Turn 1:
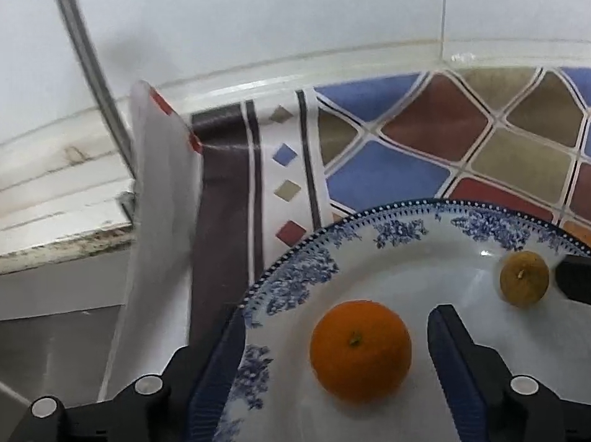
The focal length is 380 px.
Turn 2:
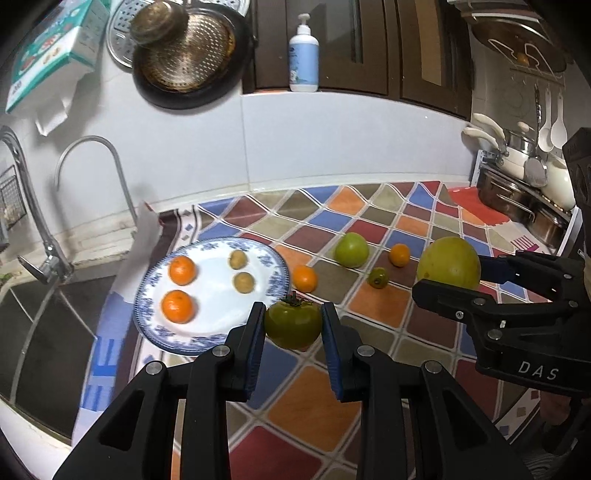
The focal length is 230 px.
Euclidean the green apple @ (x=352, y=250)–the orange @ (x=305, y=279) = 7.7 cm.
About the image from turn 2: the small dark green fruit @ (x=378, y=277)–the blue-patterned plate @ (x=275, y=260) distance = 14.3 cm.
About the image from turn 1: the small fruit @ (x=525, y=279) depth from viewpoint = 16.3 cm.
